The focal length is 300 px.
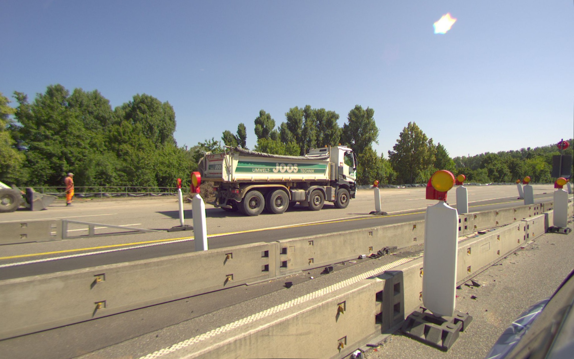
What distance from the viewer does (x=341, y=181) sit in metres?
16.0

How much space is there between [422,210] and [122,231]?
13238mm

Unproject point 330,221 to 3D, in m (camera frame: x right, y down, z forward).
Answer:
(1.75, 1.62, 10.97)

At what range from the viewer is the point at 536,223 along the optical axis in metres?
7.24

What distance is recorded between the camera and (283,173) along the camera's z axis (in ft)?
45.1

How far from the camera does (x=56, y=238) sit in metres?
7.61

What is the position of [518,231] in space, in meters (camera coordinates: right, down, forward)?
(4.84, 1.09, 6.09)

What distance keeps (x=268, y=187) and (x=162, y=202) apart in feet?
26.6

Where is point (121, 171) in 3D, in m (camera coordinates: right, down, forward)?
(-15.22, -0.42, 27.93)

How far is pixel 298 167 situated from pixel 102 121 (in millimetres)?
52837

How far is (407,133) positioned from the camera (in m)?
57.0

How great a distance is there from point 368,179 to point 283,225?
41.0 m

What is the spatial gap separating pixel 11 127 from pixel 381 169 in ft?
157

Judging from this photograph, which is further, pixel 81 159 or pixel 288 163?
pixel 81 159

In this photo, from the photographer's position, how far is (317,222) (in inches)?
422

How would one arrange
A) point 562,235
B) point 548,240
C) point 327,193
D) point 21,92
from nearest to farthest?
point 548,240
point 562,235
point 327,193
point 21,92

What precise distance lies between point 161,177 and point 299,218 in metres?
25.2

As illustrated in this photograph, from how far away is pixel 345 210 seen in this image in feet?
48.6

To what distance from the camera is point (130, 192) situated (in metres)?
27.4

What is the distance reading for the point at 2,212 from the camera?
13.1 metres

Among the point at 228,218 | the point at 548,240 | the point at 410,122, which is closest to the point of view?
the point at 548,240

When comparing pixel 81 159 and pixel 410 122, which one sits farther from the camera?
pixel 410 122
